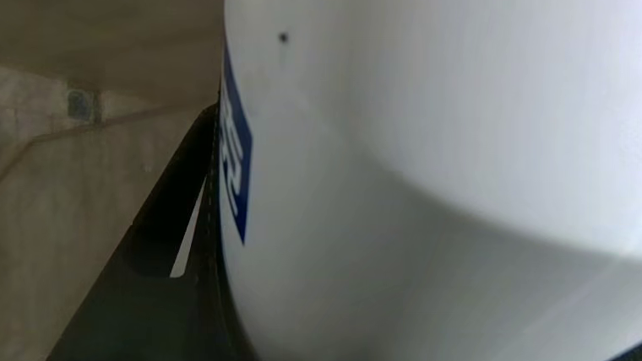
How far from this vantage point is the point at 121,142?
128.4 centimetres

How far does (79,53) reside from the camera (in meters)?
0.993

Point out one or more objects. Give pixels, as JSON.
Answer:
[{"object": "white bottle", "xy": [473, 143]}]

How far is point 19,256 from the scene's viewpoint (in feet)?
3.254

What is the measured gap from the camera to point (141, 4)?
83.5 cm

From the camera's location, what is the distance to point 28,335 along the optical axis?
99.2cm

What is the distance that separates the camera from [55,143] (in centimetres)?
109.8

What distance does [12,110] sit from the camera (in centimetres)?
100.7

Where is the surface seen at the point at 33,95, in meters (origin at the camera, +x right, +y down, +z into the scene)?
(-0.586, -0.173, 1.059)

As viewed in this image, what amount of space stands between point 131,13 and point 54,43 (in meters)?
0.176

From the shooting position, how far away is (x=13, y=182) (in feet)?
3.257

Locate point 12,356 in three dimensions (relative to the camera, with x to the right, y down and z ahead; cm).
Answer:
(-55.6, 31.6, 95.6)
